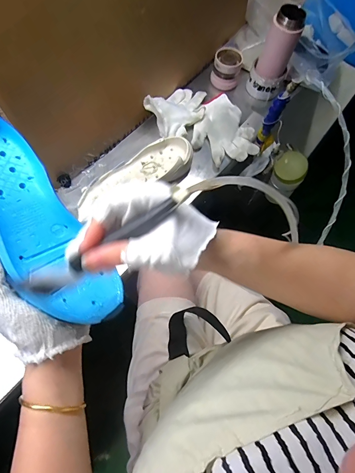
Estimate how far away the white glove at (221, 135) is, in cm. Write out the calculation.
Edge pixels: (203, 105), (243, 161)
Real size ~ 15.2 cm
Size in pixels = sqrt((243 - 203)**2 + (161 - 105)**2) = 69 px
Focal length ~ 300 px
Depth = focal length * real size / size in pixels = 300 * 15.2 / 69 = 66.1 cm
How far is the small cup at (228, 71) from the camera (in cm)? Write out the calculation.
Edge pixels: (231, 46), (221, 90)
Real size ~ 10.9 cm
Size in pixels = sqrt((231 - 221)**2 + (90 - 46)**2) = 45 px
Depth = focal length * real size / size in pixels = 300 * 10.9 / 45 = 72.7 cm
